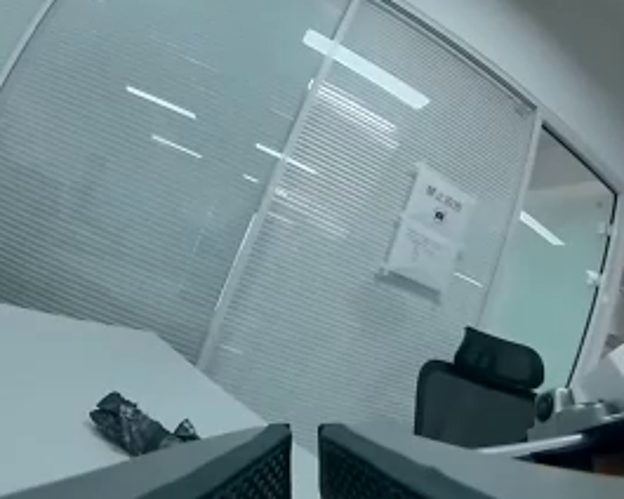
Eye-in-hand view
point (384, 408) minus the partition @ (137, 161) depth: 28 cm
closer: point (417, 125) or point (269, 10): point (269, 10)
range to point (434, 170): 144 cm
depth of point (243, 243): 121 cm
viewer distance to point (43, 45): 97 cm
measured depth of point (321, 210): 130 cm
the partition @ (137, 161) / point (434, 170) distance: 115 cm
